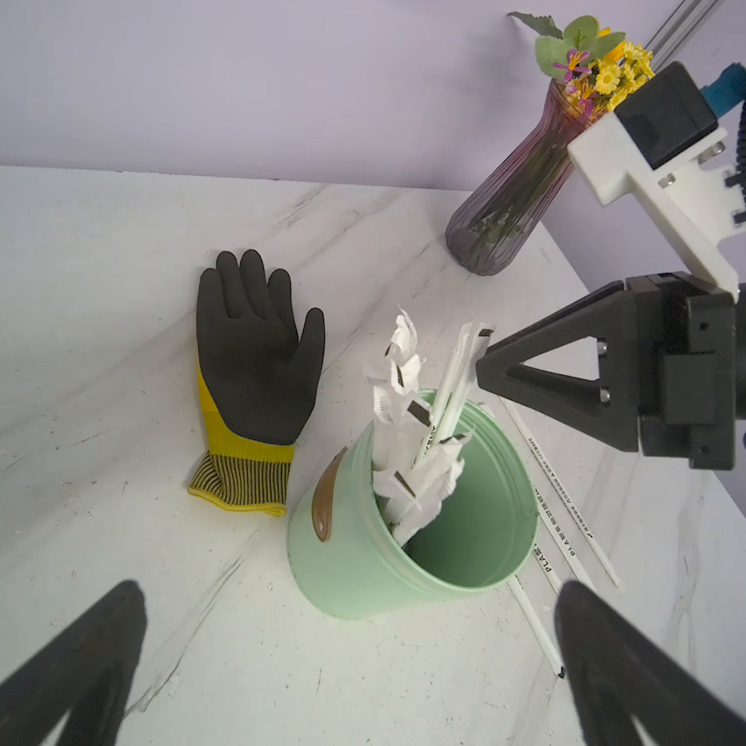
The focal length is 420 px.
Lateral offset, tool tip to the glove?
left 85 millimetres
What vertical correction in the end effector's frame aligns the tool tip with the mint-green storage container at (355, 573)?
down 114 millimetres
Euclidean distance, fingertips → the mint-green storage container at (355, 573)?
151 millimetres
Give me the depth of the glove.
372 millimetres
